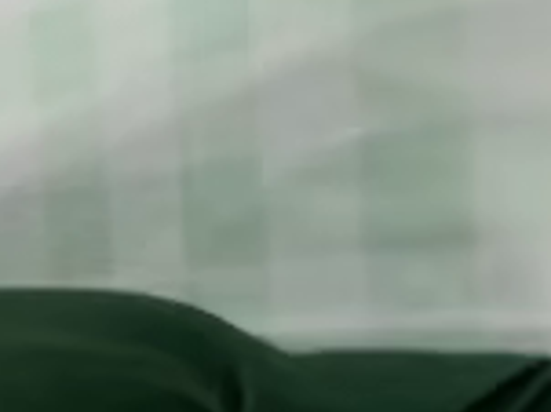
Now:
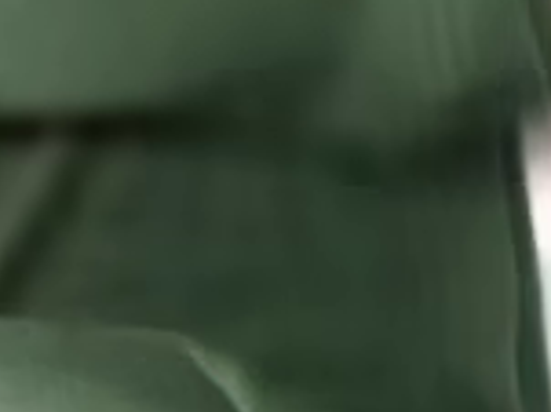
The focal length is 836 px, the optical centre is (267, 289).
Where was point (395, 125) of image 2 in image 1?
out of view
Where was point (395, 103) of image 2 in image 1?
out of view
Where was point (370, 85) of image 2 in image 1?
out of view
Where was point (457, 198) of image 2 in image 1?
out of view
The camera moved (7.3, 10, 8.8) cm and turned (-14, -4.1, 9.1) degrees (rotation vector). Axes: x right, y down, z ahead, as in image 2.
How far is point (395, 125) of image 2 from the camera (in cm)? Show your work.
Match in image 1: out of view, so can't triangulate
Depth by eye ≈ 20.5 cm
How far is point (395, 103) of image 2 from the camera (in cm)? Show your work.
Match in image 1: out of view, so can't triangulate
Depth by eye ≈ 20.2 cm
